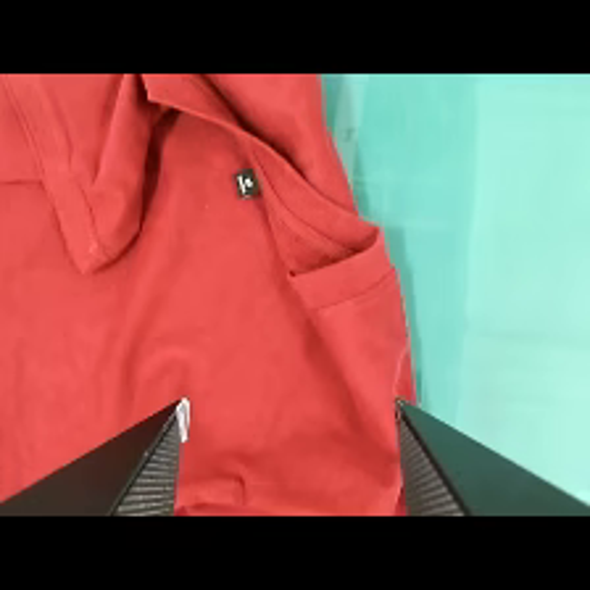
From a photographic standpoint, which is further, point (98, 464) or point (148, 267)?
point (148, 267)

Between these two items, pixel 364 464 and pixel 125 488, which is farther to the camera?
pixel 364 464

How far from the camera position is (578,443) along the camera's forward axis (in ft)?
1.183

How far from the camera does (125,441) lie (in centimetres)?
13.8

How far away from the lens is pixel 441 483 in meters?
0.142

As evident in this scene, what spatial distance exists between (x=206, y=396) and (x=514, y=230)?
0.689ft

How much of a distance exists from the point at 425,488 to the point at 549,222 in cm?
26.5

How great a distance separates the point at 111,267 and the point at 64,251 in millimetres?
32

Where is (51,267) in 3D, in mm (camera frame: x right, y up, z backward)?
(-128, 38, -378)

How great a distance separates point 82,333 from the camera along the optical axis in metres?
0.376

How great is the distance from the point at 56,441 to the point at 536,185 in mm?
331

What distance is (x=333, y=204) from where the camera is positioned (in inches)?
13.25

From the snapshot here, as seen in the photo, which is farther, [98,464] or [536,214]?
[536,214]

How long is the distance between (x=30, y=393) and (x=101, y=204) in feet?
0.418

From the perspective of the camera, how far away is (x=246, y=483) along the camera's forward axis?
0.370m

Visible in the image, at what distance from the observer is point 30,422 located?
38.1cm

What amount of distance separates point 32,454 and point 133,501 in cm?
28.2

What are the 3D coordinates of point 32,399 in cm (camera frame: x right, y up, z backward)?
(-14.0, -4.5, -38.0)

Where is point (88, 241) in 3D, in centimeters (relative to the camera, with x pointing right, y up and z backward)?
(-10.1, 5.2, -36.3)

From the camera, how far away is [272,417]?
365 mm

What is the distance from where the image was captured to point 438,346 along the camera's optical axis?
14.55 inches
